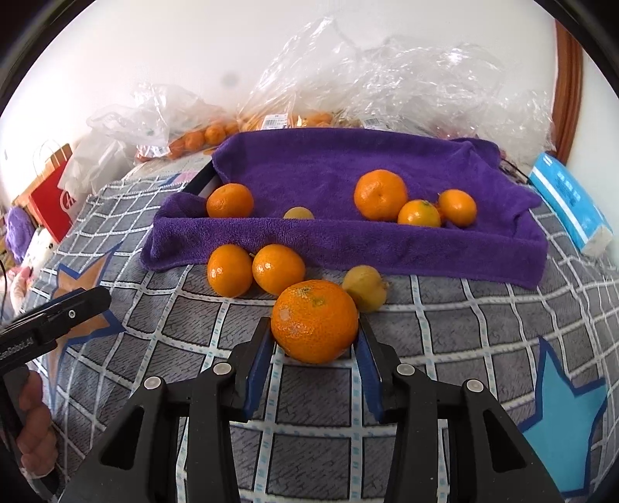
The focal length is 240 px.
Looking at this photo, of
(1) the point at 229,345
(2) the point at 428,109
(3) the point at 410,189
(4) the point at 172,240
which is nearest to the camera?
(1) the point at 229,345

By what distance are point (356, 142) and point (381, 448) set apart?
0.311m

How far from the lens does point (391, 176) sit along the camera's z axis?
0.169m

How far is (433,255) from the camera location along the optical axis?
0.143 metres

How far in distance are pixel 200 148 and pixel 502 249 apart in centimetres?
45.1

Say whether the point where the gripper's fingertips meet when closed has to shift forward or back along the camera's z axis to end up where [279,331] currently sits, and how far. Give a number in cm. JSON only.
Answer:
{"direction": "back", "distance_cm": 2.7}

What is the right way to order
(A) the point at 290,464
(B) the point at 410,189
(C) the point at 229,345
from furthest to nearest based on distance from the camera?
(B) the point at 410,189 > (C) the point at 229,345 > (A) the point at 290,464

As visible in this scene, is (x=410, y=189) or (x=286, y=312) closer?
(x=286, y=312)

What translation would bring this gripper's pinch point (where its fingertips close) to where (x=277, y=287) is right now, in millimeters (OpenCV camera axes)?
(-22, -23, 8)

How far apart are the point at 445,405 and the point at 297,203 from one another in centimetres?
19.3

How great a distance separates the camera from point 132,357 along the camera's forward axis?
0.115 metres

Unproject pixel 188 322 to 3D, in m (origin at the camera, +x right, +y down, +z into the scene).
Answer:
(-0.082, 0.039, 0.137)

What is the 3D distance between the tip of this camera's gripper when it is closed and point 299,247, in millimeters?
53

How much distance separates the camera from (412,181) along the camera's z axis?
8.83 inches

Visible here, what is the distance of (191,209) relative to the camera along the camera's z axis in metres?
0.183

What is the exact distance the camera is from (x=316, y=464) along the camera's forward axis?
80 millimetres

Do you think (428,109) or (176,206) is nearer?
(176,206)

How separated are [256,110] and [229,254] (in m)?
0.329

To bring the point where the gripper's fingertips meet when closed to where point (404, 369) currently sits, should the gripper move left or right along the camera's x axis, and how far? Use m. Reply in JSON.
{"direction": "right", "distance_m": 0.031}

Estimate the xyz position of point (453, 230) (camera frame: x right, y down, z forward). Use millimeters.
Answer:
(91, -22, 135)

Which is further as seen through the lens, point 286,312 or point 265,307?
point 265,307

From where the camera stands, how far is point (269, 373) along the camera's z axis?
116mm

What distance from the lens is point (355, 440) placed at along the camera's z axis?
3.50 inches

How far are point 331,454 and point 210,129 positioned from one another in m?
0.467

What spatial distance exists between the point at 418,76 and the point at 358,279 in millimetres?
309

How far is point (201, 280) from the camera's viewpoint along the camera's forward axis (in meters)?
0.160

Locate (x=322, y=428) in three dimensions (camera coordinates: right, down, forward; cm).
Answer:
(0.4, 7.9, 9.5)
